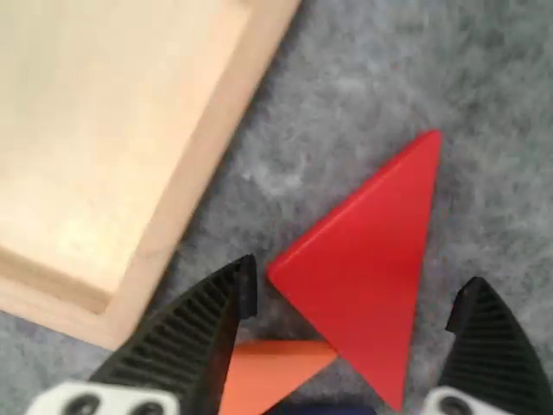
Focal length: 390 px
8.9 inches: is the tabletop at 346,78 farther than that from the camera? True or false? False
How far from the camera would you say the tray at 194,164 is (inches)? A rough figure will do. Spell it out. Four inches
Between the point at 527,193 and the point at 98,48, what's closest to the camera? The point at 98,48
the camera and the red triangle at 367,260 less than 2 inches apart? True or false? False
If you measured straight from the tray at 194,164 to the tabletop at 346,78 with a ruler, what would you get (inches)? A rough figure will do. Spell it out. Two inches
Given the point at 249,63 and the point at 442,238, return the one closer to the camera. The point at 249,63
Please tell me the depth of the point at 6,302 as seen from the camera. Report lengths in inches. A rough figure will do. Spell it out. Four inches
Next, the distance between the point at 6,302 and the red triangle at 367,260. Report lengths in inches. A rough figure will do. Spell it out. Four inches
